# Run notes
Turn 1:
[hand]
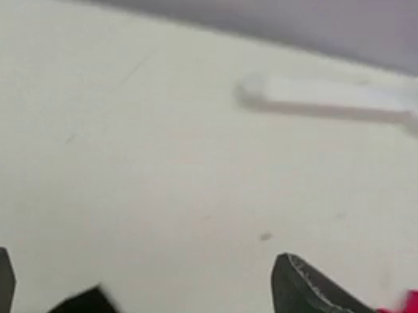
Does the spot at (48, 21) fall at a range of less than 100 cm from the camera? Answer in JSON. {"value": true}
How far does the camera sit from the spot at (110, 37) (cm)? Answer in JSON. {"value_cm": 65.9}
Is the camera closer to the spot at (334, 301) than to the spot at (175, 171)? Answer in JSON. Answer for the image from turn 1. {"value": true}
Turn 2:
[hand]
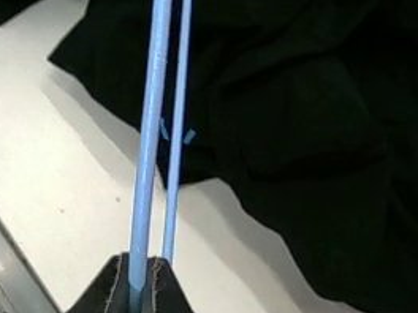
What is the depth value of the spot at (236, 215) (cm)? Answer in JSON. {"value_cm": 37.6}
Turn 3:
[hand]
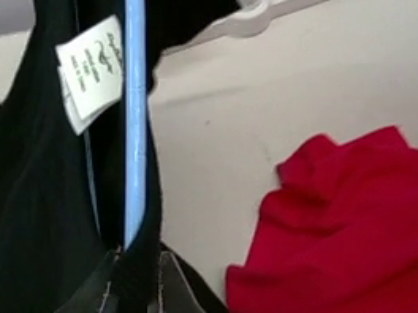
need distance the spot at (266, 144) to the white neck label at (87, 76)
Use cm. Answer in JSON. {"value_cm": 43.7}
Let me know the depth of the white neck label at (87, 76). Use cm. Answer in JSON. {"value_cm": 19.2}
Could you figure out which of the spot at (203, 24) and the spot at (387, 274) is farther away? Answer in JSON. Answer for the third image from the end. {"value": "spot at (203, 24)"}
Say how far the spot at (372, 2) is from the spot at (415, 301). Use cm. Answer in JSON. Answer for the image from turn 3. {"value_cm": 36.5}
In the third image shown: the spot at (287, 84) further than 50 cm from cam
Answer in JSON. {"value": true}
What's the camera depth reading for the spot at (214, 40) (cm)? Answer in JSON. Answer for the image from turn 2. {"value_cm": 34.5}
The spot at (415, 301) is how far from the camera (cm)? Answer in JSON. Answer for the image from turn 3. {"value_cm": 50.3}
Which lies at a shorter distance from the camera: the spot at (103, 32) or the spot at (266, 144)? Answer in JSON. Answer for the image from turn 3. {"value": "spot at (103, 32)"}
